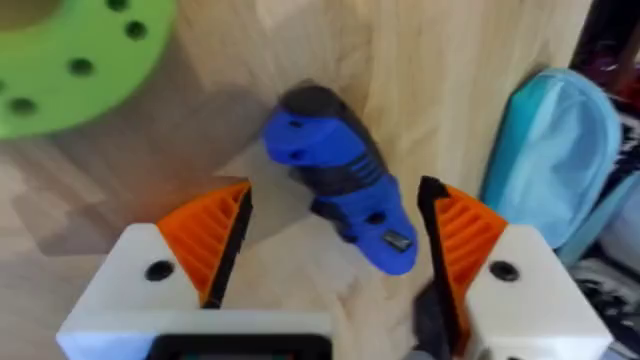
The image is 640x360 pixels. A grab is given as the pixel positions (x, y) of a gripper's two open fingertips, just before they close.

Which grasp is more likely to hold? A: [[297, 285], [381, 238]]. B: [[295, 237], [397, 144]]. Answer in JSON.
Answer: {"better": "B", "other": "finger_hits_object"}

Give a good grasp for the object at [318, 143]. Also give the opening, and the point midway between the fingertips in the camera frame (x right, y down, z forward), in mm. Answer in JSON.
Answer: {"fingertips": [[307, 227], [385, 148]], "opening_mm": 71, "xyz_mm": [14, 8, 230]}

